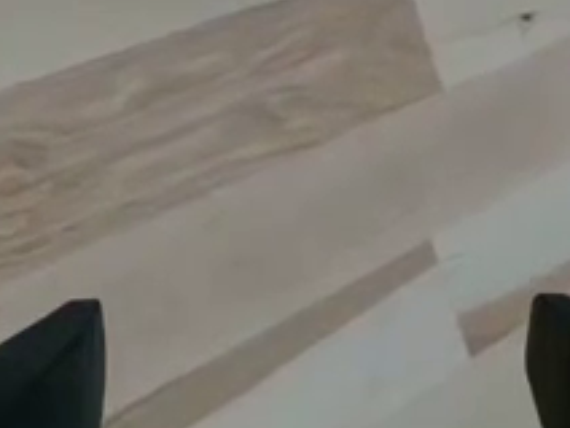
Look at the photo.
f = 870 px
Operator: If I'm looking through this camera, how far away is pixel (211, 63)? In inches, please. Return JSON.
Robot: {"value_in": 10.0}
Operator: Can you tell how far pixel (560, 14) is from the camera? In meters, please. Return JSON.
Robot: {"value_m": 0.334}
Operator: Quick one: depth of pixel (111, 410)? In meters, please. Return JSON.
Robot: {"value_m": 0.237}
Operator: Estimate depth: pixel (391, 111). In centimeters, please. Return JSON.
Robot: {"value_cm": 29.0}
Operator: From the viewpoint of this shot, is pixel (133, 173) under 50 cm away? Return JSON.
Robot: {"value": true}
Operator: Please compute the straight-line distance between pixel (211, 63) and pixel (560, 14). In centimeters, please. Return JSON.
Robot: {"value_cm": 15.2}
